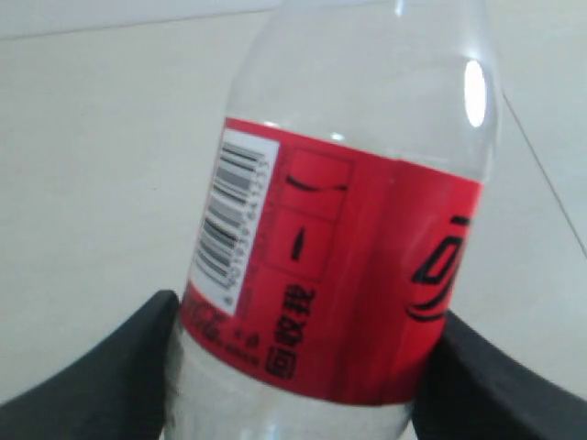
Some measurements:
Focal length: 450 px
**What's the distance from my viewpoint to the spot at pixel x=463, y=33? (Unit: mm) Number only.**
470

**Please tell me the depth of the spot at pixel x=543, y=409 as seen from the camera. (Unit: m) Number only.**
0.067

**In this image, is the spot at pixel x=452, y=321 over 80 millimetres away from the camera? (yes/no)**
yes

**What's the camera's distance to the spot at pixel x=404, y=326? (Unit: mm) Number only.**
81

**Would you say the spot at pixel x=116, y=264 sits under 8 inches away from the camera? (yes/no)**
no

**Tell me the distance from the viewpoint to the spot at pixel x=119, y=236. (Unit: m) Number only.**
0.399

